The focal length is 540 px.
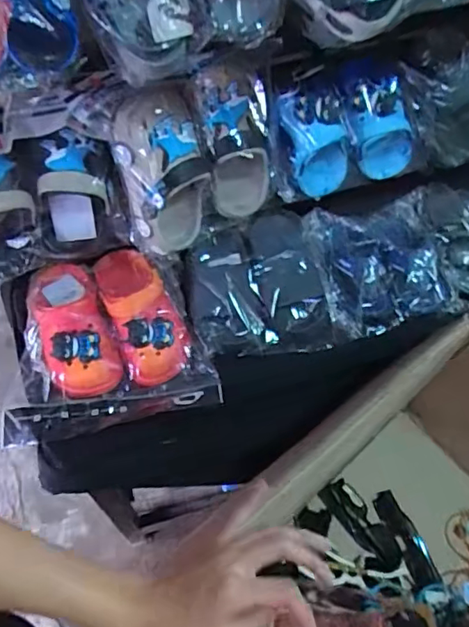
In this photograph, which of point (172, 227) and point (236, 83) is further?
point (172, 227)

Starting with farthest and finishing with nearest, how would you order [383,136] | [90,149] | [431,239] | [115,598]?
[431,239]
[383,136]
[90,149]
[115,598]

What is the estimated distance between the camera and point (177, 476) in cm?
74.0

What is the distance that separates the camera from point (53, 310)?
2.021 feet

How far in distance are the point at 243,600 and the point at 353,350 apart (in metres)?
0.334

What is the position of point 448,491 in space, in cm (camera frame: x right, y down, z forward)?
(28.1, 23.2, 74.2)

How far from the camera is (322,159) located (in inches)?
25.51

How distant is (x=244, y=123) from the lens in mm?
585

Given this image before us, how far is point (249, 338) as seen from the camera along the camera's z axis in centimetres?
63.8

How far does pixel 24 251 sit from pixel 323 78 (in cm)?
38.9

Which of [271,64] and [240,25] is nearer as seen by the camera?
[240,25]

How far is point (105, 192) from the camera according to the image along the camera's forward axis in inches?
22.42

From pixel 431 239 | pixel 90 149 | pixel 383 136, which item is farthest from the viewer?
pixel 431 239

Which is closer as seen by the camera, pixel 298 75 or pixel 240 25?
pixel 240 25

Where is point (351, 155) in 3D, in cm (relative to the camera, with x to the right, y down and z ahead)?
(14.4, -19.6, 66.1)

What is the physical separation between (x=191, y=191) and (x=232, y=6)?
0.771ft

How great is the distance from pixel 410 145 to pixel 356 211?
117 millimetres

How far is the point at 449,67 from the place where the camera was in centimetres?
62.6

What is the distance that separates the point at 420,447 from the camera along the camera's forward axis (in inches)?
30.09

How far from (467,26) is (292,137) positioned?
0.232m

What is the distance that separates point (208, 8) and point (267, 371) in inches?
15.52

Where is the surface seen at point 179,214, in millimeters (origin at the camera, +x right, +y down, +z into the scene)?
(-65, -119, 634)

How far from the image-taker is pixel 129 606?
0.388 meters
